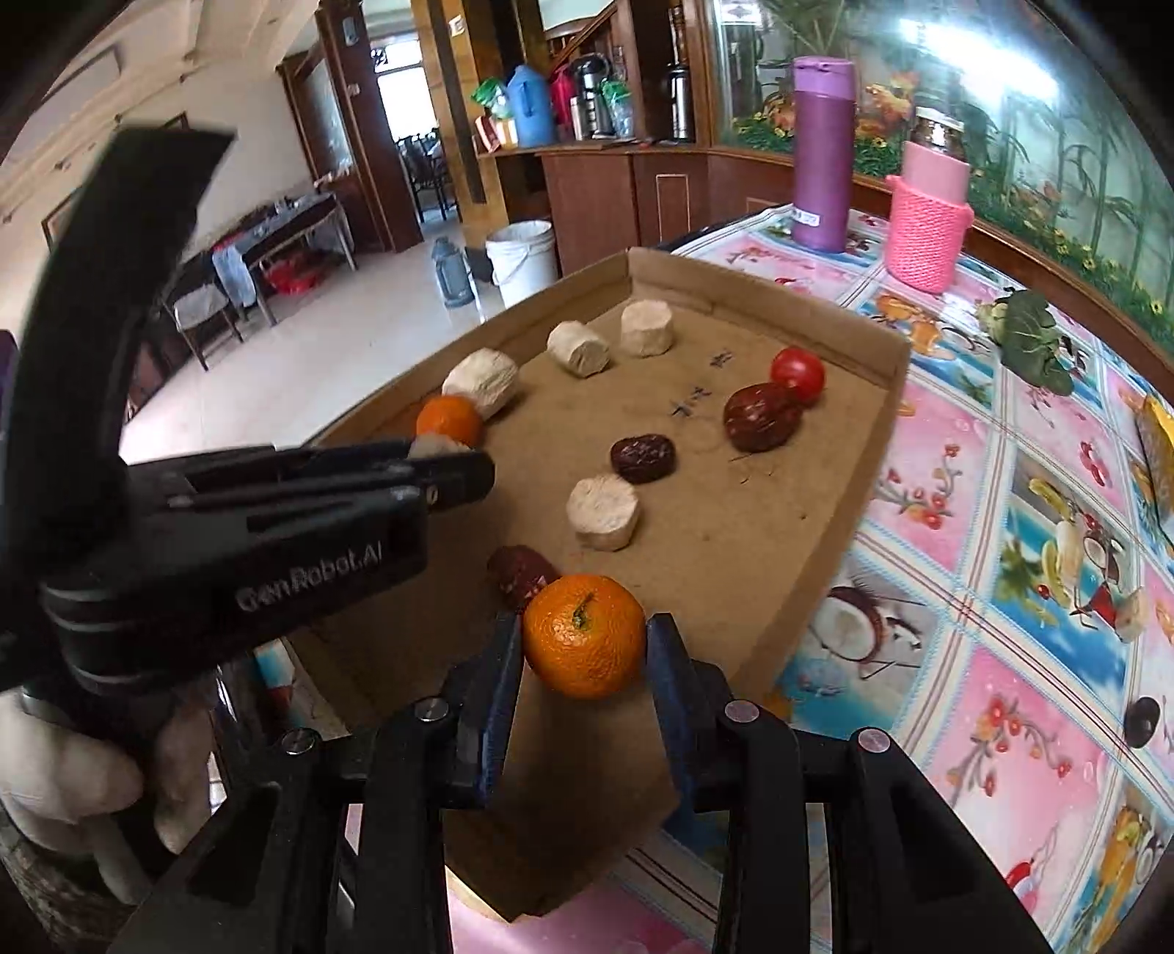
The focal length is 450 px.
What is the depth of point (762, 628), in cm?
14.6
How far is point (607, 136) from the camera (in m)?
1.227
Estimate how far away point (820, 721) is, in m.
0.123
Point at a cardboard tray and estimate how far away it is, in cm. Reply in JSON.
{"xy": [830, 456], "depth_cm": 18.9}
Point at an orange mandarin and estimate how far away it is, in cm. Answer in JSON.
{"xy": [585, 635], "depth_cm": 11.1}
